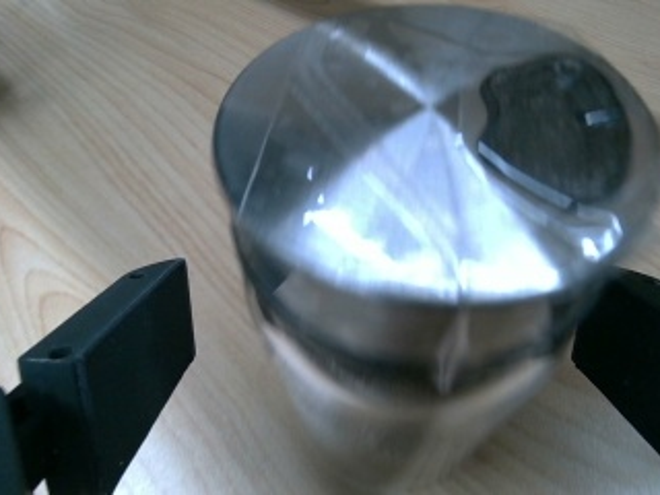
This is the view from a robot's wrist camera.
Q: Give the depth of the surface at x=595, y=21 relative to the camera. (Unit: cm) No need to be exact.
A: Maybe 32 centimetres.
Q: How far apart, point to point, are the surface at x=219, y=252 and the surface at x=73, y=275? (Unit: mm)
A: Approximately 75 millimetres.
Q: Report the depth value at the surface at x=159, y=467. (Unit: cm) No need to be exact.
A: I'd estimate 18 centimetres.
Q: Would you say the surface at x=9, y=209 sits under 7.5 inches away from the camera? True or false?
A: False
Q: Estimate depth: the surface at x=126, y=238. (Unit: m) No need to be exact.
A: It's roughly 0.24 metres from the lens.
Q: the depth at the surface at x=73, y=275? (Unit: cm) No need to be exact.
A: It's roughly 23 centimetres from the lens.
